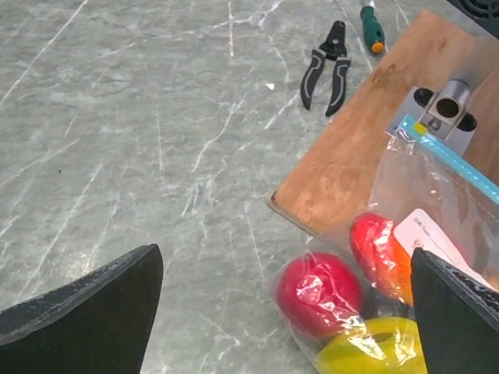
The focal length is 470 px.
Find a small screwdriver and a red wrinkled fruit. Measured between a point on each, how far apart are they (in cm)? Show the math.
Small screwdriver: at (372, 27), depth ≈ 66.6 cm
Red wrinkled fruit: at (317, 285), depth ≈ 39.7 cm
Offset across the image ≈ 32.7 cm
Depth offset = 66.6 - 39.7 = 26.9 cm
Total distance = √(offset across the image² + depth offset²) = √(32.7² + 26.9²) = 42.3 cm
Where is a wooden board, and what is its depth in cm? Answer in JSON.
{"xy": [324, 191], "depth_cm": 52.2}
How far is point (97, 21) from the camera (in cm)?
58.4
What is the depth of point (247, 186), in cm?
51.7
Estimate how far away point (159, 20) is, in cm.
60.9
